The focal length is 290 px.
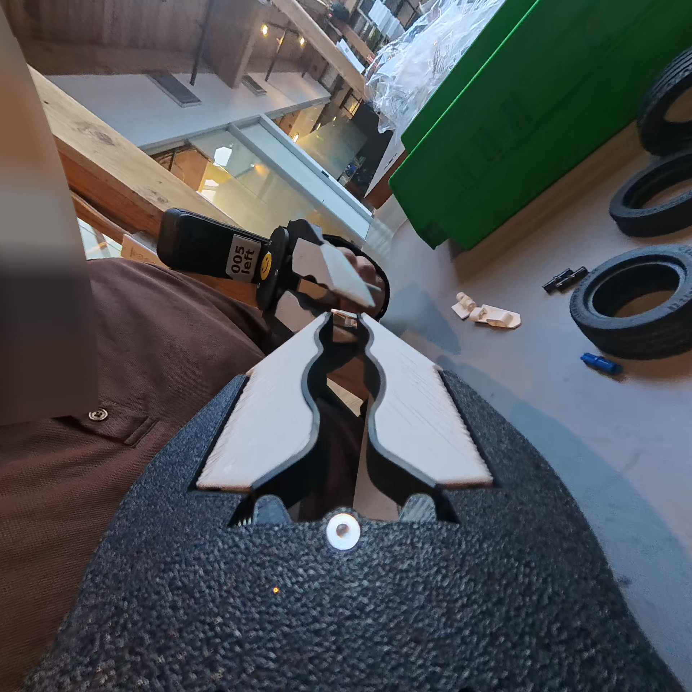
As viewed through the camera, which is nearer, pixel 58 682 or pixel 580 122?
pixel 58 682

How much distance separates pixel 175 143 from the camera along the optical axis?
3057 mm

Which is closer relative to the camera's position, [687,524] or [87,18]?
[687,524]

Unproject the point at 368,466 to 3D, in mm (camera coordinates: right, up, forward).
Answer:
(6, -34, 82)

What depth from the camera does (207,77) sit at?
13.386 feet

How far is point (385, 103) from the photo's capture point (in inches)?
23.71

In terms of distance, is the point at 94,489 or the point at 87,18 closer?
the point at 94,489

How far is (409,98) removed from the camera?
588mm

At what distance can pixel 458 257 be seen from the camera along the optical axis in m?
0.291

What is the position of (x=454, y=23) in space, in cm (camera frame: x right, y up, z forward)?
(19.0, 56.5, 50.8)

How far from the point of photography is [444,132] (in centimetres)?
21.4

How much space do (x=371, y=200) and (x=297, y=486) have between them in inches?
21.86

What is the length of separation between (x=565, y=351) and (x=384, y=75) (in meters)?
0.709

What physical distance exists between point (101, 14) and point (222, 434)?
4.603 metres

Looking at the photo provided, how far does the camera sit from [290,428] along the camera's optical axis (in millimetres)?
76

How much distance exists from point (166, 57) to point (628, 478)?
536.7cm

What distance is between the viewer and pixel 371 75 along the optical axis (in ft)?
2.054
